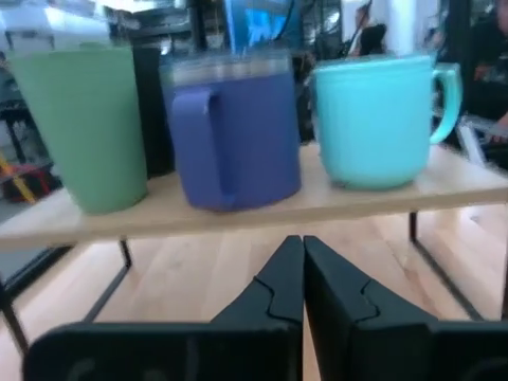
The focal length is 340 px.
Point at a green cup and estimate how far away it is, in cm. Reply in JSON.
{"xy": [76, 84], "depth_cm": 23.7}
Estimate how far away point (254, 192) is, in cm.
24.9
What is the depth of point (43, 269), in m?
0.490
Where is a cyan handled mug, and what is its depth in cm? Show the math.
Pixel: (378, 138)
Edges: (387, 57), (393, 186)
Apparent size = sqrt((393 - 387)**2 + (186 - 57)**2) = 129 px
Actual size ~ 9.0 cm
Distance = focal length * actual size / apparent size = 340 * 9.0 / 129 = 23.7 cm
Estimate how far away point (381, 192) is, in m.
0.257
